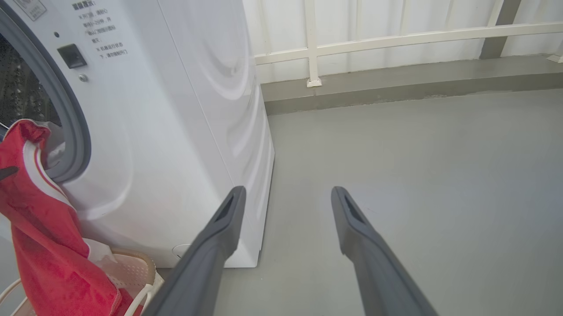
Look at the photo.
- how far is it point column 338, row 83 to point column 119, row 77
[m] Use a full sentence.
- The 3D distance between point column 338, row 83 and point column 119, row 77 comes to 0.93 m.
- How far from the camera would you say point column 451, row 111 is in m? Use a full sentence.
- The distance from the camera to point column 451, row 111 is 0.79 m.
- Check whether the distance from the camera to point column 119, row 77 exceeds 0.3 m. (yes/no)
- No
- Taking point column 232, row 83 as the closer one, how much farther is point column 356, row 85 in m? Use a full sentence.
- Subtracting the depth of point column 232, row 83 from that of point column 356, row 85 gives 0.56 m.
- ok so point column 338, row 83 and point column 231, row 58, which one is further away from the camera in this shot
Use a full sentence.
- Of point column 338, row 83 and point column 231, row 58, the one farther from the camera is point column 338, row 83.
